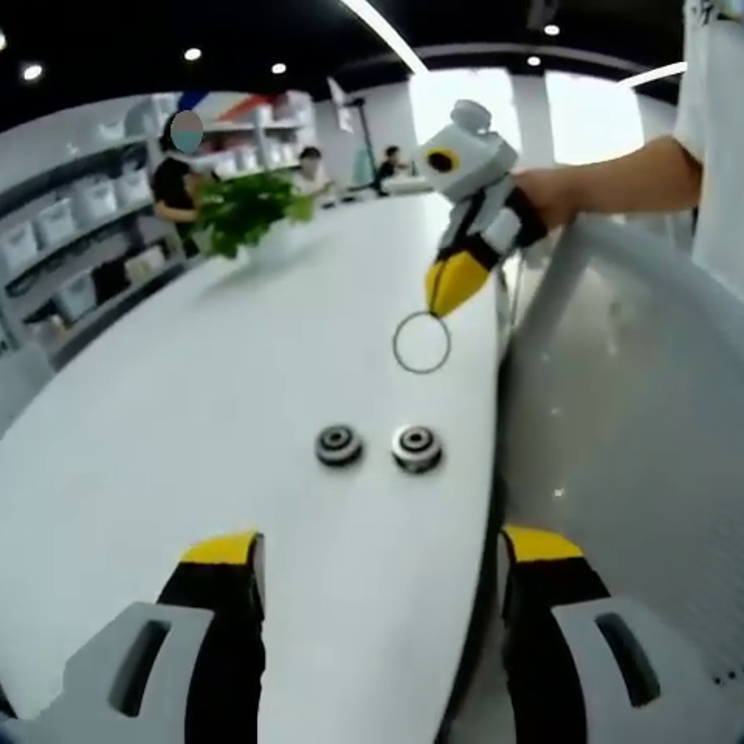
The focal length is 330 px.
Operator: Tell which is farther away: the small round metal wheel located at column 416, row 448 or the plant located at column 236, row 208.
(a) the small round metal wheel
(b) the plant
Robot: b
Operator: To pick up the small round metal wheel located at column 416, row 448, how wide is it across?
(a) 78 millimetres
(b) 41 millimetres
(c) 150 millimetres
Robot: b
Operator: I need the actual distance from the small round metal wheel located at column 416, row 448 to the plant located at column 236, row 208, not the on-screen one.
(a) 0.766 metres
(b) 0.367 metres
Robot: a
